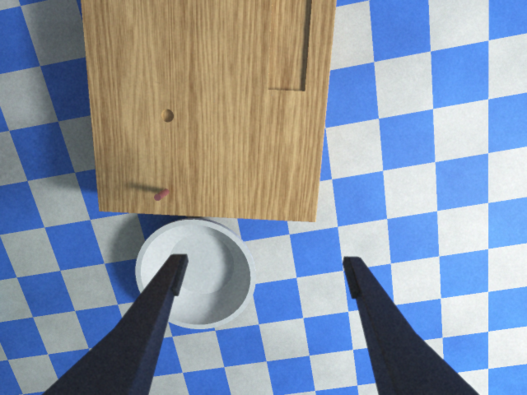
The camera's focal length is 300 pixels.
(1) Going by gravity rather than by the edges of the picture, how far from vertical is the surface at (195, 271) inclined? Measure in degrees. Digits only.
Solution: 90
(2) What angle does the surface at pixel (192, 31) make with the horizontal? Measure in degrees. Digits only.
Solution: 0
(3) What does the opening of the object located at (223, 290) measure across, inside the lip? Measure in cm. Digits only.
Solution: 9
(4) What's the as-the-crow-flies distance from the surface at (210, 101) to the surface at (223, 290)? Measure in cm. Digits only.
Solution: 16
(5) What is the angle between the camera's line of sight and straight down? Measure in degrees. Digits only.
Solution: 14
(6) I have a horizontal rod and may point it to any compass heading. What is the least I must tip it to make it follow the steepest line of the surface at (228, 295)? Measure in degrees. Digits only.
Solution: 40
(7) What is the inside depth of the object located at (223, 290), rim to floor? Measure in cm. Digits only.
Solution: 2
